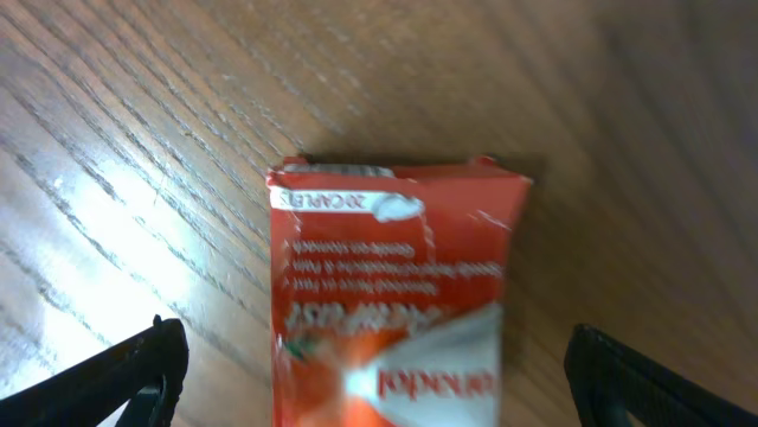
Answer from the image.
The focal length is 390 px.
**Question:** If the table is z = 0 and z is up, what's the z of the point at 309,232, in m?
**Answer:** 0.036 meters.

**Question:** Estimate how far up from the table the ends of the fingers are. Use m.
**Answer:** 0.046 meters.

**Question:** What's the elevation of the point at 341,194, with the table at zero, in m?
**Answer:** 0.035 meters.

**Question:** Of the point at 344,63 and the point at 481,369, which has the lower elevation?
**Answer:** The point at 344,63.

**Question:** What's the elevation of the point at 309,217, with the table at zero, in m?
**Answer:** 0.035 meters.

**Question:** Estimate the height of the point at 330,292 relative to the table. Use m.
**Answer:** 0.037 meters.

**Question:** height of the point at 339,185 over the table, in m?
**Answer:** 0.035 meters.

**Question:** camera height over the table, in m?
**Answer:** 0.133 meters.

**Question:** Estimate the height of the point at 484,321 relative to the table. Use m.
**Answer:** 0.039 meters.

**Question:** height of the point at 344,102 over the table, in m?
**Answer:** 0.000 meters.

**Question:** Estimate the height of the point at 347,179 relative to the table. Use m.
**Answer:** 0.034 meters.

